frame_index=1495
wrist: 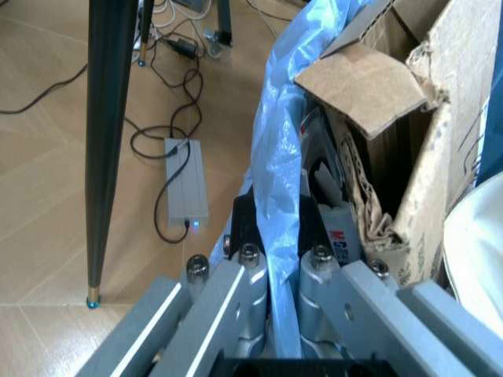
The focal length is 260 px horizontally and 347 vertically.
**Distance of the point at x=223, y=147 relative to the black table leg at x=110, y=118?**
0.740 m.

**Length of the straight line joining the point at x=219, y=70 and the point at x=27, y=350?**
1.074 m.

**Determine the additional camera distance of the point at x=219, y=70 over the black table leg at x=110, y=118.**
0.936 m.

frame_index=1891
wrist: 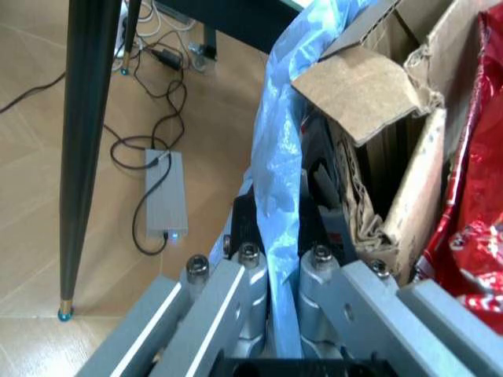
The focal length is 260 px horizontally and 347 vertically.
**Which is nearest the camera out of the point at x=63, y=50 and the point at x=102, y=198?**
The point at x=102, y=198.

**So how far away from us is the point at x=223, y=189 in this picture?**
1.073 m.

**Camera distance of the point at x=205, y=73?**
1.342 m.

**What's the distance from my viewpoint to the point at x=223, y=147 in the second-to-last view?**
1.084 m.

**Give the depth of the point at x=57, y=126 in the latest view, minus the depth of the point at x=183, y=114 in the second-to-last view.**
-0.196 m.

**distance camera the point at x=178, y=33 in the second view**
1.380 m.

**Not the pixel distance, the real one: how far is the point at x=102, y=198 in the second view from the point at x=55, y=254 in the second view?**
0.182 m.

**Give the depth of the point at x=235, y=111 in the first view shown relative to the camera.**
1.198 m.

